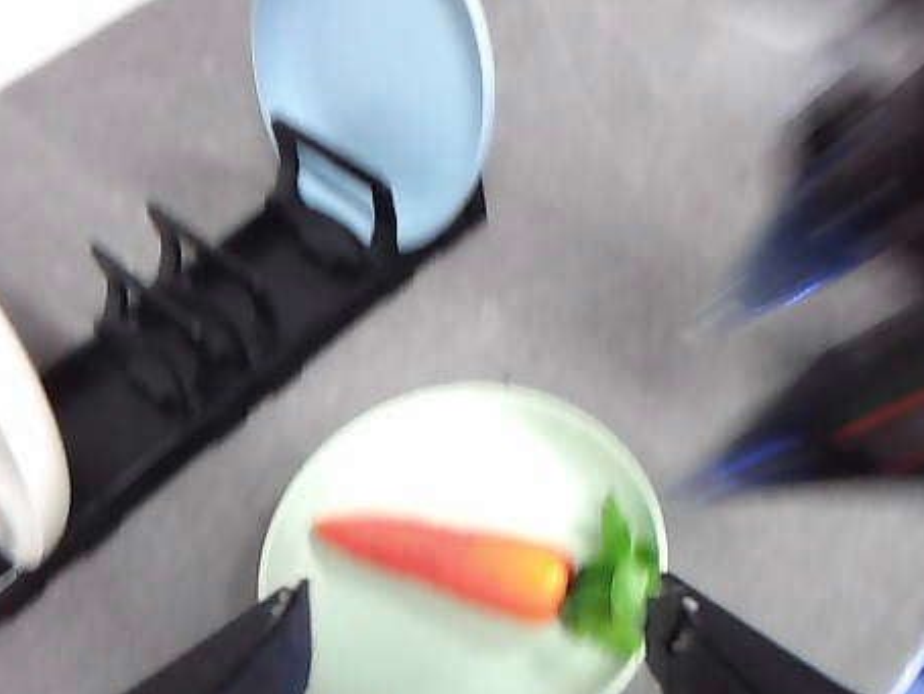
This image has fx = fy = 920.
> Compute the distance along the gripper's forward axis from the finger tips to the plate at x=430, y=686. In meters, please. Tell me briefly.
About 0.249 meters.
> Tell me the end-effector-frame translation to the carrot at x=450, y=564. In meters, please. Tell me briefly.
Go 0.015 meters left, 0.147 meters down and 0.274 meters forward.
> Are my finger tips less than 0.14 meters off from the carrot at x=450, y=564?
nope
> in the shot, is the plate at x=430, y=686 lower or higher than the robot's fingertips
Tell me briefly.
In the shot, the plate at x=430, y=686 appears lower than the robot's fingertips.
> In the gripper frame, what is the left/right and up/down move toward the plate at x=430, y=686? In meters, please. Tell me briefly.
Jog 0.025 meters left and 0.199 meters down.
